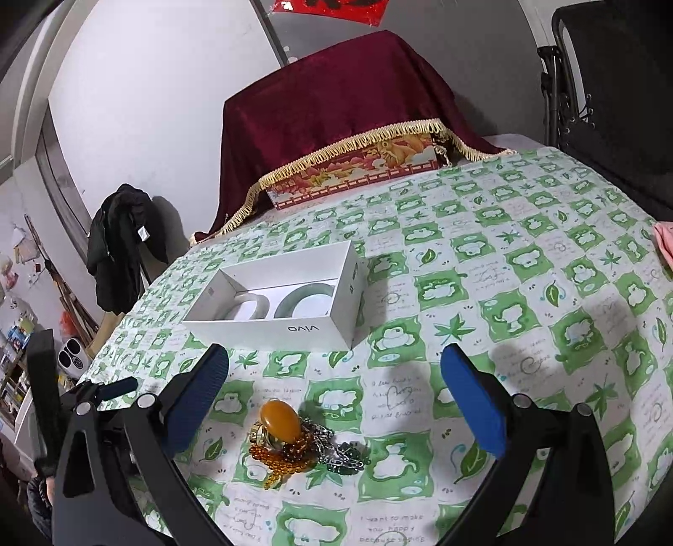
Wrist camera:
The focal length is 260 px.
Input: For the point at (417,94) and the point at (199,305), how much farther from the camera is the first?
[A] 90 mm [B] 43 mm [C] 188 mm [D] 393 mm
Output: [A] 90 mm
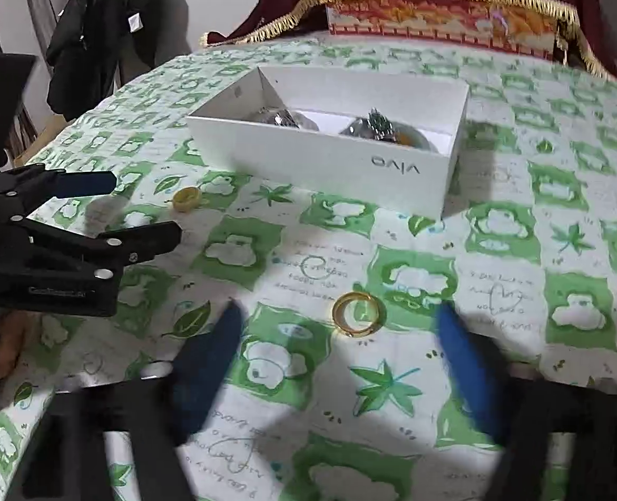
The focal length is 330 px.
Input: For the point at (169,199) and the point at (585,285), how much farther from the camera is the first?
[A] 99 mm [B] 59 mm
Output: [A] 99 mm
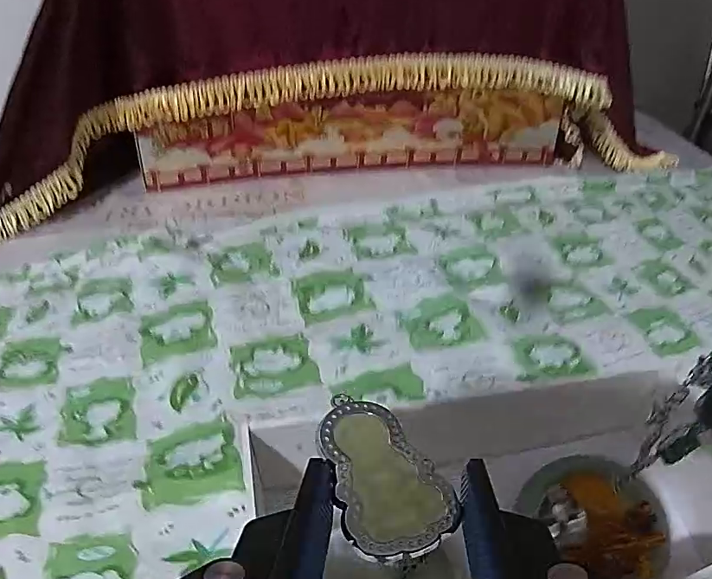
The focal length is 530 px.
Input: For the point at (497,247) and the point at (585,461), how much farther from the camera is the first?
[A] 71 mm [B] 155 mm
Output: [B] 155 mm
